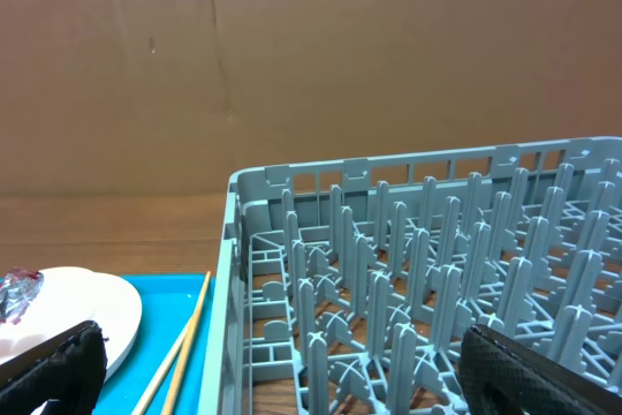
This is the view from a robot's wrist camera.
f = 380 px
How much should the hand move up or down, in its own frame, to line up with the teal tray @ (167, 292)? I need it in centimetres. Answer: 18.1 down
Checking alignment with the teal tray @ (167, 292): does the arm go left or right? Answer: left
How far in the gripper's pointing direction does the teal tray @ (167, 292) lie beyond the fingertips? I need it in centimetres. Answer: 25.6
